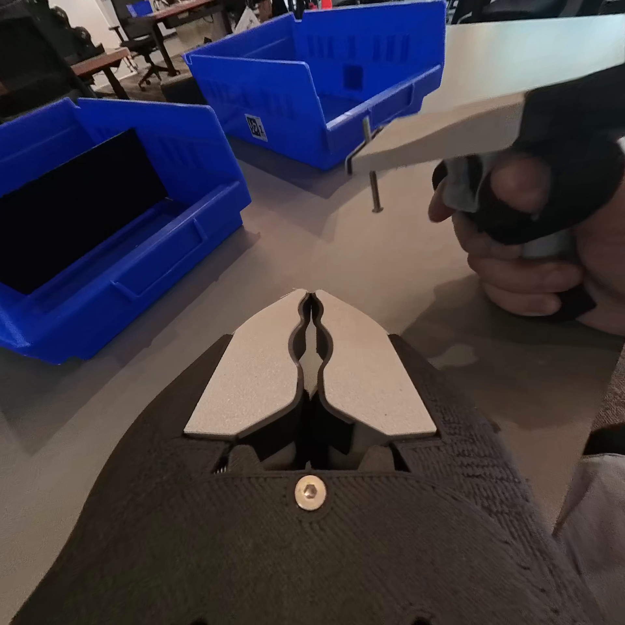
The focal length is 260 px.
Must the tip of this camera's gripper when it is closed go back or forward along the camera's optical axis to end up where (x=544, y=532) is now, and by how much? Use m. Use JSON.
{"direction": "back", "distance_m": 0.096}

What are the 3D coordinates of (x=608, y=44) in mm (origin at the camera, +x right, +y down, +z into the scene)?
(444, -401, 393)

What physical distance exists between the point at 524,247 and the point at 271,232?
20.7cm

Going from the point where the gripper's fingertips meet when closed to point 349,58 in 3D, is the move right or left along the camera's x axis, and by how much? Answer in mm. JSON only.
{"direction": "right", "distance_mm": 56}

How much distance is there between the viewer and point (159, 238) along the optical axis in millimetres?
203

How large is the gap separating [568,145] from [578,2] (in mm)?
2831

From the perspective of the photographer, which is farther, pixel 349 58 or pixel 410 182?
pixel 349 58

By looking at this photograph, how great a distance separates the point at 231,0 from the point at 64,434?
11.053 ft

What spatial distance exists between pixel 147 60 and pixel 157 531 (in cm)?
579.8

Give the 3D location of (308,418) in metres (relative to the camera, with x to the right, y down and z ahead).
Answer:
(-0.003, 0.063, 0.156)

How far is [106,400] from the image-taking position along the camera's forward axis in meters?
0.186

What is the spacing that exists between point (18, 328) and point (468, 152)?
26.9 centimetres

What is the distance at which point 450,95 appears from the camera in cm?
38.6

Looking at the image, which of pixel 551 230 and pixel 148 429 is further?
pixel 551 230

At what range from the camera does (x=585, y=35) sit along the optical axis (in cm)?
43.2

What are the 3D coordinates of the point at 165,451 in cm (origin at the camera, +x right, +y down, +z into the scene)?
(-3.4, 3.2, 6.0)

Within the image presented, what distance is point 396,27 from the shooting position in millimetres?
333

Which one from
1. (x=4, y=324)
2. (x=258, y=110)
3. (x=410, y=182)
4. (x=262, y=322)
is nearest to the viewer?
(x=262, y=322)

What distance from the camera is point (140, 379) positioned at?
7.57 inches

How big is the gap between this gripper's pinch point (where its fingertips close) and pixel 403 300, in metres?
0.084

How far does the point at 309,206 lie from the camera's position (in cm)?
28.2

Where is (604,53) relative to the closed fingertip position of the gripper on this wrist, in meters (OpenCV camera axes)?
(0.424, -0.366, 0.237)

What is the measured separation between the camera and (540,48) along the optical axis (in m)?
0.431

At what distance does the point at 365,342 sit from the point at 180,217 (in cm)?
19.9

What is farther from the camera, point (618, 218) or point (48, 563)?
point (48, 563)

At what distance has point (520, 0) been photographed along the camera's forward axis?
153.0cm

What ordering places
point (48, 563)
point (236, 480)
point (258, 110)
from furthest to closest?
point (258, 110) > point (48, 563) > point (236, 480)
